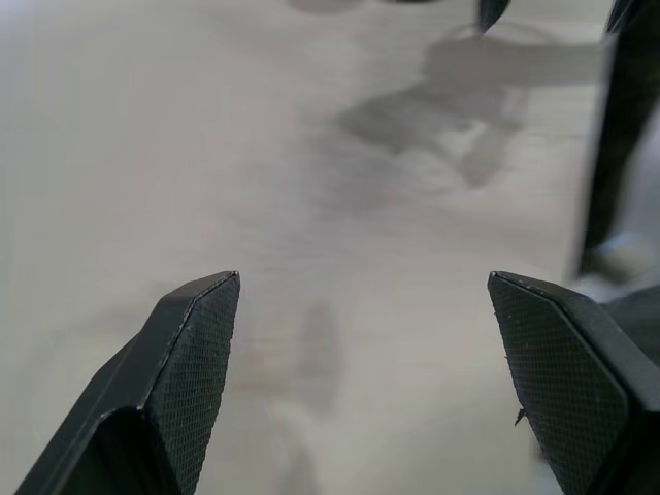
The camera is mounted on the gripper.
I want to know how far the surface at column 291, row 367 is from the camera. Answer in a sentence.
From where the picture was taken, the surface at column 291, row 367 is about 7.7 inches away.
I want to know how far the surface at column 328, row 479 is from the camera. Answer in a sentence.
From where the picture was taken, the surface at column 328, row 479 is about 6.4 inches away.
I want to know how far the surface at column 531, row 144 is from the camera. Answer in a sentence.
From where the picture was taken, the surface at column 531, row 144 is about 10.6 inches away.
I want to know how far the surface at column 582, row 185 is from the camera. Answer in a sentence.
From where the picture was taken, the surface at column 582, row 185 is about 9.6 inches away.
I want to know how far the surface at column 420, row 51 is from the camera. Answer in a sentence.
From where the picture was taken, the surface at column 420, row 51 is about 13.8 inches away.
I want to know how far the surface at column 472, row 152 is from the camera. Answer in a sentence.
From where the picture was taken, the surface at column 472, row 152 is about 10.6 inches away.
